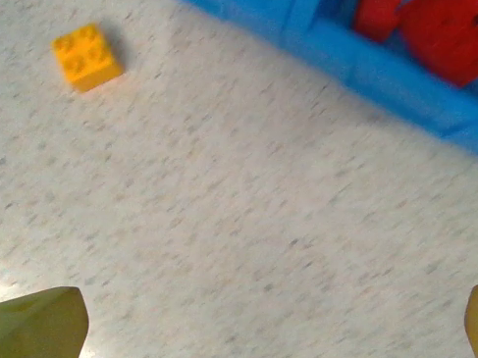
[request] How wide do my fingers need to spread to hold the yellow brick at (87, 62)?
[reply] About 3.1 cm.
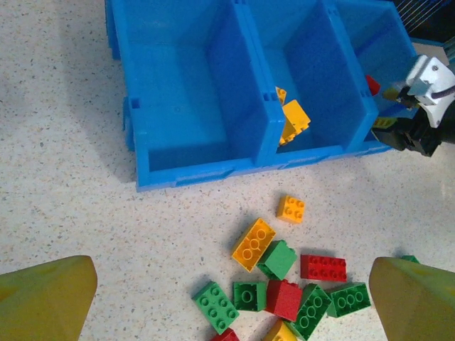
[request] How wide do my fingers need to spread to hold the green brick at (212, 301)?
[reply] About 3.2 cm.
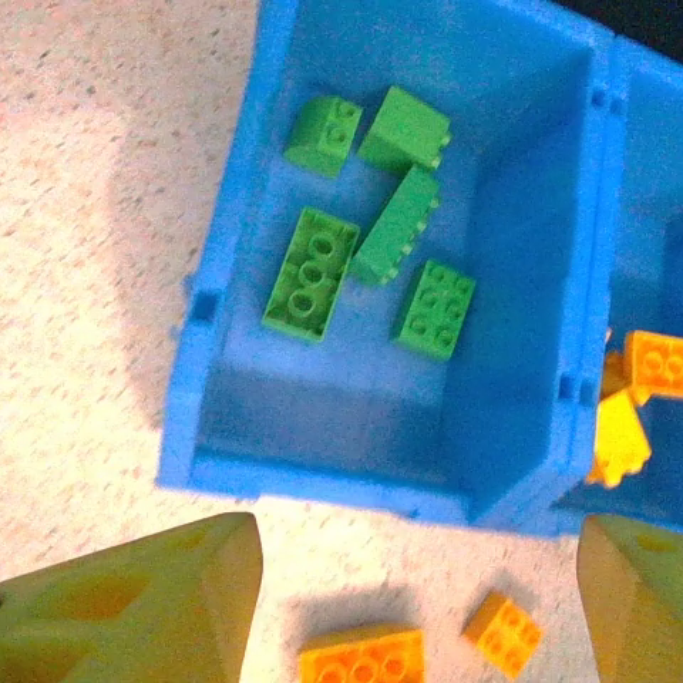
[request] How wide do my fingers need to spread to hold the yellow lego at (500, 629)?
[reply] About 3.6 cm.
